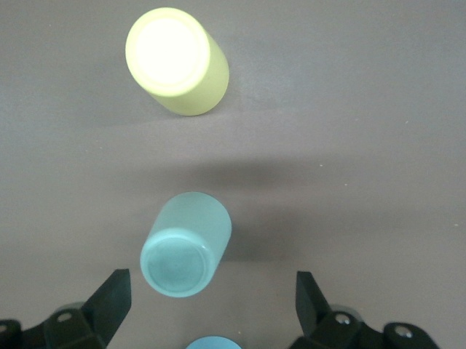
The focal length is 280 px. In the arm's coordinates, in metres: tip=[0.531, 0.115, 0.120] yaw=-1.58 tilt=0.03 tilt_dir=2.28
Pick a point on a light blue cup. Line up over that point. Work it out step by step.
Light blue cup: pixel (185, 245)
Spot straight below the gripper: (223, 234)
Offset right in the picture ≈ -0.024 m
Offset up in the picture ≈ 0.006 m (as if seen from straight overhead; perspective puts the point's pixel below the landing spot)
Picture right, in the arm's axes = (cos(yaw), sin(yaw)) = (cos(-1.58), sin(-1.58)) = (-0.009, -1.000)
Picture up, in the arm's axes = (-sin(yaw), cos(yaw)) = (1.000, -0.009)
Move = offset right × picture right + offset up × picture up = -0.024 × (-0.009, -1.000) + 0.006 × (1.000, -0.009) = (0.006, 0.024) m
New position = tip + move = (0.531, 0.115) + (0.006, 0.024) = (0.537, 0.139) m
Distance to move = √(0.006² + 0.024²) = 0.025 m
Already lined up (within 0.02 m)? 0.025 ≥ 0.02, so no
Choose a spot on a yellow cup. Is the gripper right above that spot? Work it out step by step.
Yellow cup: pixel (175, 61)
Spot straight below the gripper: (223, 234)
Offset right in the picture ≈ -0.025 m
Offset up in the picture ≈ 0.131 m
Picture right, in the arm's axes = (cos(yaw), sin(yaw)) = (cos(-1.58), sin(-1.58)) = (-0.009, -1.000)
Picture up, in the arm's axes = (-sin(yaw), cos(yaw)) = (1.000, -0.009)
Move = offset right × picture right + offset up × picture up = -0.025 × (-0.009, -1.000) + 0.131 × (1.000, -0.009) = (0.131, 0.024) m
New position = tip + move = (0.531, 0.115) + (0.131, 0.024) = (0.662, 0.139) m
Distance to move = √(0.131² + 0.024²) = 0.133 m
Lined up (within 0.02 m)? 0.133 ≥ 0.02, so no
